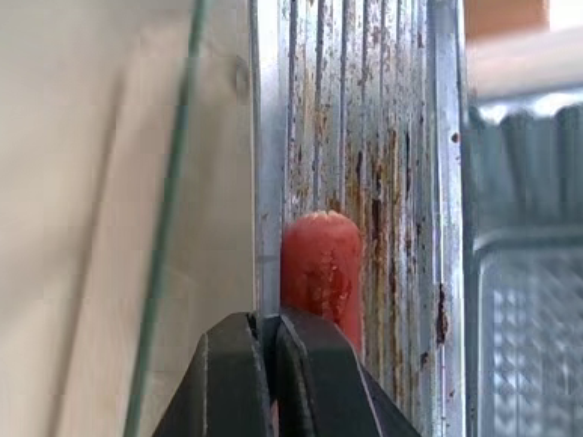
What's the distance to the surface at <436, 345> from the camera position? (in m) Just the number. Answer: 0.186
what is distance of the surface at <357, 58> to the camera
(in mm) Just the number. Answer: 160
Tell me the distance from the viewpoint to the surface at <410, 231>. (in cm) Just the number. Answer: 17.8
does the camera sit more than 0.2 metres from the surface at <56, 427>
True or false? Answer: false
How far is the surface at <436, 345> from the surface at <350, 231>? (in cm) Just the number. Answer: 8.9
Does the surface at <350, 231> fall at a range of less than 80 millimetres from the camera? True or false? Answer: false
